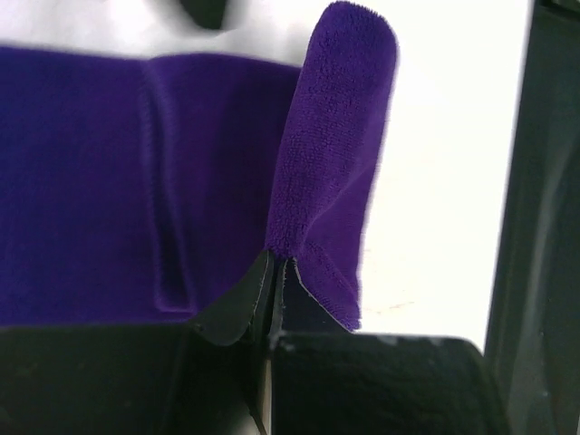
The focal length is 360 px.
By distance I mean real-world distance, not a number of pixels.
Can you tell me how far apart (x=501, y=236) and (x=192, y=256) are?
24.3 cm

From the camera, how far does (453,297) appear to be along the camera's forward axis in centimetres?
27.9

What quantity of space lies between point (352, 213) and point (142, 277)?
124mm

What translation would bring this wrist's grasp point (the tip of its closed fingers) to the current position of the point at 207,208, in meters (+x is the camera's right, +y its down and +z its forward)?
(-0.041, -0.024, 0.056)

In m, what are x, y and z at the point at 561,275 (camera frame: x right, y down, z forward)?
(0.246, 0.049, 0.317)

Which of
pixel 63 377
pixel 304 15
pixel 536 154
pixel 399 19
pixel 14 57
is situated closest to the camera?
pixel 63 377

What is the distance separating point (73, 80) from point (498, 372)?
0.38 m

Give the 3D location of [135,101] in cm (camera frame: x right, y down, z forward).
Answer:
(-8.1, -6.4, 18.8)

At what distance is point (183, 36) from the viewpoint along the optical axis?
19.4 cm

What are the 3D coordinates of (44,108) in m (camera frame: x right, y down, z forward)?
(-0.121, -0.057, 0.176)

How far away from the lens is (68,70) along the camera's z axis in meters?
0.18

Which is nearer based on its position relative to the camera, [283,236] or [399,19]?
[283,236]

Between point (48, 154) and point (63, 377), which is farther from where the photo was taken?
point (48, 154)

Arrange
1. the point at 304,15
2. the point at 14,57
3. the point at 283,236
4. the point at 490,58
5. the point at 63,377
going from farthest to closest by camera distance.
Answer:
the point at 490,58 → the point at 304,15 → the point at 14,57 → the point at 283,236 → the point at 63,377

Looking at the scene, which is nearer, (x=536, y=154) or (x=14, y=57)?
(x=14, y=57)

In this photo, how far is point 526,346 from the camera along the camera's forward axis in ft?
1.03

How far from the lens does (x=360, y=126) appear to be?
0.526ft

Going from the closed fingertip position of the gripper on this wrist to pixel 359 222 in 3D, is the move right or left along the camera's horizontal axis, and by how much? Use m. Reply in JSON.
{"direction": "right", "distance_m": 0.046}

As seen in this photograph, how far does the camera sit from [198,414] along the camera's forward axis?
0.04 metres

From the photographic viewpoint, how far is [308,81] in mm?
151

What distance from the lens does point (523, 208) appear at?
0.29 m

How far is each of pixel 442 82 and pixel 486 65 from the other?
0.04 m

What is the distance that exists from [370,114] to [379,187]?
3.52 inches

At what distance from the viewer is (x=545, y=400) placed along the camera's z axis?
0.33m

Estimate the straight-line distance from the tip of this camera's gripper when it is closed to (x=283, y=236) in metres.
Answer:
0.01

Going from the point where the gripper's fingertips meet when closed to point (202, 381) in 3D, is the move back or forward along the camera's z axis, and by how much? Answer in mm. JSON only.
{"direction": "back", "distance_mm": 106}

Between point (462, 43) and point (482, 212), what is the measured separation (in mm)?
126
